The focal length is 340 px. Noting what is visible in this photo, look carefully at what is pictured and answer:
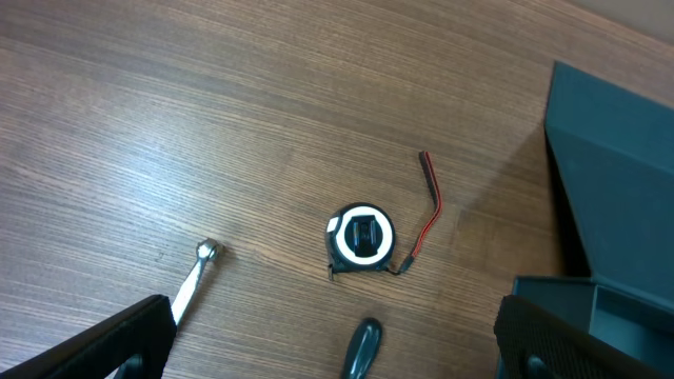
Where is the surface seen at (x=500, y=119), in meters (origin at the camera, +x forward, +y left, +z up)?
(0.345, -0.165, 0.072)

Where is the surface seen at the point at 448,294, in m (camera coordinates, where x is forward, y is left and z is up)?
(0.299, -0.097, -0.091)

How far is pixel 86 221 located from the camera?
0.264 meters

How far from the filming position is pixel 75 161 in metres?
0.272

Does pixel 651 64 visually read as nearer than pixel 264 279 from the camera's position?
No

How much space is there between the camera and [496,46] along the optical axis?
36.2 centimetres

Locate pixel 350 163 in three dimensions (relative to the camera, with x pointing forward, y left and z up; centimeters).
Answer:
(30.9, -1.1, 2.4)

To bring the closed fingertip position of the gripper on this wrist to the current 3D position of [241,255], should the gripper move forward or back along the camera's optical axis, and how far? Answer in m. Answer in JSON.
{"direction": "forward", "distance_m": 0.183}

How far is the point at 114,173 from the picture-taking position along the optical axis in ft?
0.901

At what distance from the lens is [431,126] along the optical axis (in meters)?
0.330

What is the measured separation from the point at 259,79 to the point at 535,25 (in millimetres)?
310

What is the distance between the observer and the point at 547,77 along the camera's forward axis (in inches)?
14.37

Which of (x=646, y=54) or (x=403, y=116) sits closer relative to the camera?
(x=403, y=116)

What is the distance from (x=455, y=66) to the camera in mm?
349

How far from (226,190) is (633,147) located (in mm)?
421

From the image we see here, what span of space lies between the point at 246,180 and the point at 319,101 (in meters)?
0.099

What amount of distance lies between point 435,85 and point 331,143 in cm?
12.4

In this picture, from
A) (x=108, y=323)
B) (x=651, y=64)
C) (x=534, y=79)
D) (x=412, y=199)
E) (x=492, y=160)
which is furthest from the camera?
(x=651, y=64)

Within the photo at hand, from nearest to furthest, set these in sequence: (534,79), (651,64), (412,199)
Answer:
(412,199) < (534,79) < (651,64)

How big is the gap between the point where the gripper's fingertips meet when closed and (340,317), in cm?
19.9

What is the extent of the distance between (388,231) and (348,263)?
0.131 ft

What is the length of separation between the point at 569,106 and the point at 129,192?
1.423 feet

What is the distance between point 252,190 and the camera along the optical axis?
11.43 inches

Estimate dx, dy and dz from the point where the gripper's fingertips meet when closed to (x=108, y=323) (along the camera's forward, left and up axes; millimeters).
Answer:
(-22, 49, 5)

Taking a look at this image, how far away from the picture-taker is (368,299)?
28.7cm

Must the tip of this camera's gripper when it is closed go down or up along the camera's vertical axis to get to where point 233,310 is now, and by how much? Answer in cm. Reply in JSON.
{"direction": "down", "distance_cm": 6.0}

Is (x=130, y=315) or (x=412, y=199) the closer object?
(x=130, y=315)
